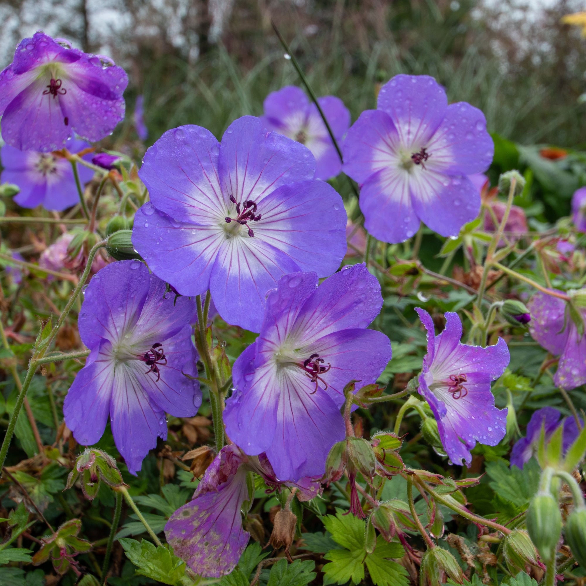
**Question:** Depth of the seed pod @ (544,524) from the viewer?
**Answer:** The distance from the camera to the seed pod @ (544,524) is 15.6 centimeters.

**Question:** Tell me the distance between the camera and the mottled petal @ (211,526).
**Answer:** The range from the camera to the mottled petal @ (211,526) is 18.4 centimeters.

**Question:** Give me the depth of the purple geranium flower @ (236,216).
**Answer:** The picture puts the purple geranium flower @ (236,216) at a depth of 20.0 centimeters.

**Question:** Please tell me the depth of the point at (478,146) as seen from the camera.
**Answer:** The distance from the camera to the point at (478,146) is 27.0 centimeters.

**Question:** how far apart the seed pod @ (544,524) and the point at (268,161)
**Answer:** The real-world distance between the seed pod @ (544,524) and the point at (268,161) is approximately 10.0 centimeters.

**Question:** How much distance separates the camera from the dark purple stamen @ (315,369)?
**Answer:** Seen from the camera, the dark purple stamen @ (315,369) lies at a depth of 18.3 centimeters.

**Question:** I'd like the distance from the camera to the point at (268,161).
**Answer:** Looking through the camera, the point at (268,161) is about 19.6 centimeters away.

